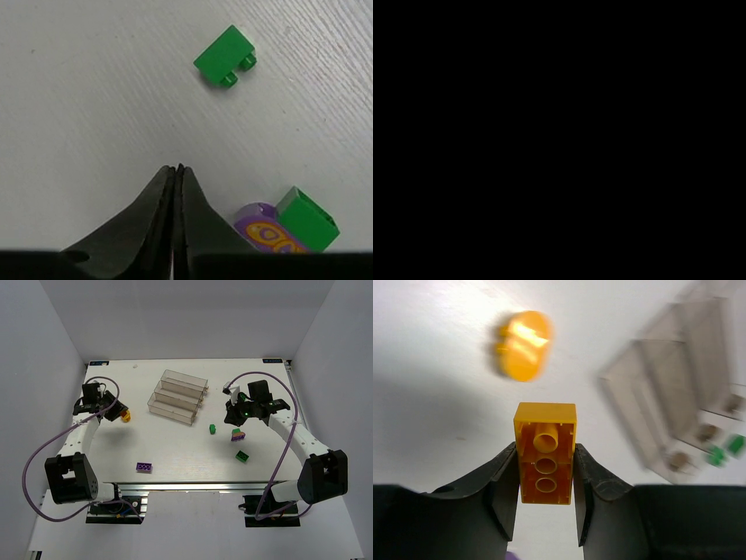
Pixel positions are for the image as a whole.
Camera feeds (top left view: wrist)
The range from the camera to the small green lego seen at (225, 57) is 25 centimetres.
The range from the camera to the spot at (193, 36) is 28 centimetres.
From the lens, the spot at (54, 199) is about 31 centimetres away.
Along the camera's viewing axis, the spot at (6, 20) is 31 centimetres out.
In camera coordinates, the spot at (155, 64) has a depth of 29 centimetres.
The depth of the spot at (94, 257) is 7 centimetres.
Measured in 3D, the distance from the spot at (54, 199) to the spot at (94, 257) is 25 centimetres.
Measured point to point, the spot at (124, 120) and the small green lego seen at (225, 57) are 9 centimetres apart.
